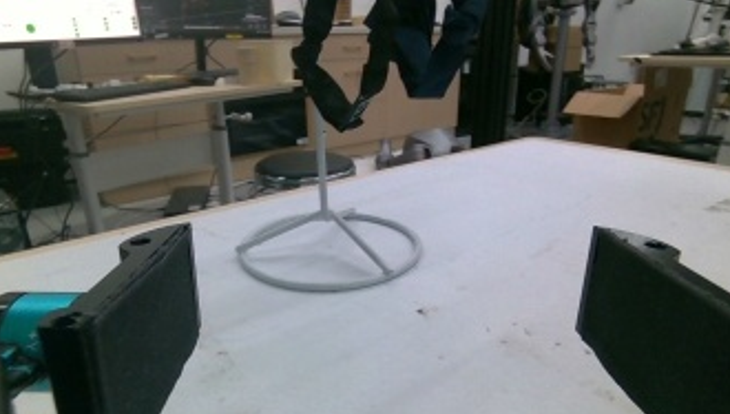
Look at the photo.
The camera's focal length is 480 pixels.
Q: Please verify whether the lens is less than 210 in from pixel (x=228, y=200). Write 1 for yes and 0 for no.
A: 1
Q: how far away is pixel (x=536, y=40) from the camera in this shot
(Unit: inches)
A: I'd say 137.1 in.
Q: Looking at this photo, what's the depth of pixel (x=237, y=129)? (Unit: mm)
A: About 2644 mm.
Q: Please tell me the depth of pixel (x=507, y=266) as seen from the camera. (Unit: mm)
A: Looks like 340 mm.
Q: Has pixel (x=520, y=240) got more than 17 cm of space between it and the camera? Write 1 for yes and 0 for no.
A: 1
